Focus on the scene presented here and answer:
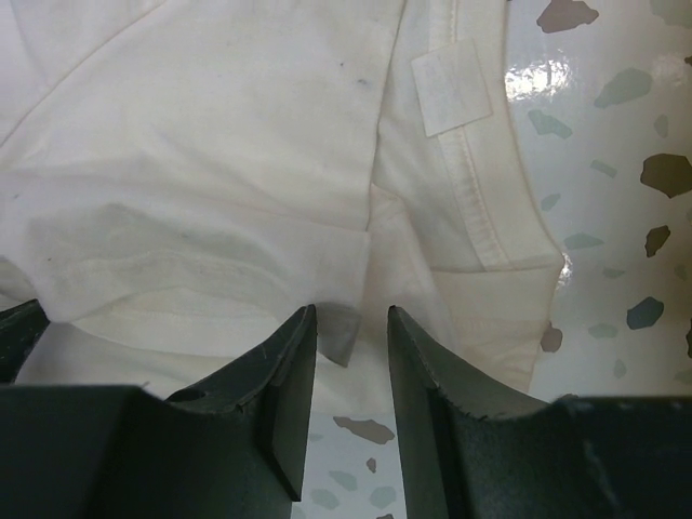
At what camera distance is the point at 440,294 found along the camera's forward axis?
19.1 cm

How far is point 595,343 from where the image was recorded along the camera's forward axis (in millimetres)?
185

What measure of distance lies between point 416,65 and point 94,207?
13.8 centimetres

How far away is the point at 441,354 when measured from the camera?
3.91 inches

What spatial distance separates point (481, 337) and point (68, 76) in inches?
8.70

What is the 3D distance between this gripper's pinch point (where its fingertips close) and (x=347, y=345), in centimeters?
2.5

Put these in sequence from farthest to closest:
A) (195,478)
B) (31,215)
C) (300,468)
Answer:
1. (31,215)
2. (300,468)
3. (195,478)

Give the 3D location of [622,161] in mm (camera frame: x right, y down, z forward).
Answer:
(106, -42, 167)

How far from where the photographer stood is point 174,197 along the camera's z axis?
16.6 centimetres

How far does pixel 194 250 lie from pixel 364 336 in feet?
0.262

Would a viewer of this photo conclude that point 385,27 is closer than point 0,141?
Yes

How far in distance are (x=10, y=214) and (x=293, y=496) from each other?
0.155 m

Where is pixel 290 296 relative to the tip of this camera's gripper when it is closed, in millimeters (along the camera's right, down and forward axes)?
(-24, -6, 18)

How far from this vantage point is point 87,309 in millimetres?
182

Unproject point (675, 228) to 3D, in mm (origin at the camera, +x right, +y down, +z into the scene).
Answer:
(129, -15, 169)

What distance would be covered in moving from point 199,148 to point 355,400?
13.3 centimetres

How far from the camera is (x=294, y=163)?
0.609 ft

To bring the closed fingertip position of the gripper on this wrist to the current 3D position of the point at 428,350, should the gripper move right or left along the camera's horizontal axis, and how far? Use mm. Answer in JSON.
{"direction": "right", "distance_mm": 19}

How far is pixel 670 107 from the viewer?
16.0 cm

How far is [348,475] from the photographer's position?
0.223m

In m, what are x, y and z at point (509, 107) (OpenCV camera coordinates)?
(0.062, -0.064, 0.170)

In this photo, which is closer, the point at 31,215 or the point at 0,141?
the point at 31,215

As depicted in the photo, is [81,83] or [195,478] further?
[81,83]

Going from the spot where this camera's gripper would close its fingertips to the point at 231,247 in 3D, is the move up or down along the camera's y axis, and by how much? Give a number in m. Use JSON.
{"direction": "up", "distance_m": 0.025}

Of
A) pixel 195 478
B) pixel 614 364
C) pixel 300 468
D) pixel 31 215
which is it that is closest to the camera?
pixel 195 478

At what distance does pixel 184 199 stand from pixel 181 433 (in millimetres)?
139

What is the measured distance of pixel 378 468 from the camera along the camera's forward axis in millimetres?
219
